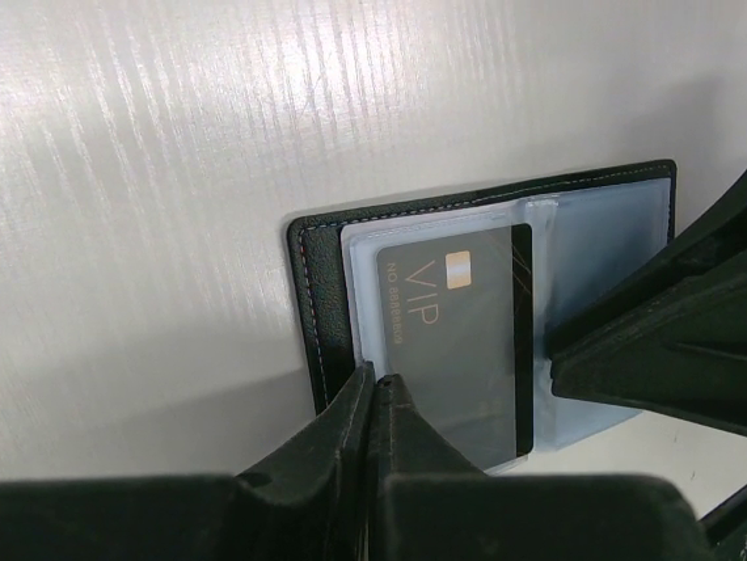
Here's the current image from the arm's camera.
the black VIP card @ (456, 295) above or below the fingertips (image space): Above
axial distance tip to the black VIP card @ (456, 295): 25 millimetres
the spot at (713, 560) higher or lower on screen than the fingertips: Lower
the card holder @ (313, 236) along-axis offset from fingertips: 24 millimetres
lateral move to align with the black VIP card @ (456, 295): Right: 23 millimetres
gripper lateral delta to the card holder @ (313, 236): Left: 18 millimetres
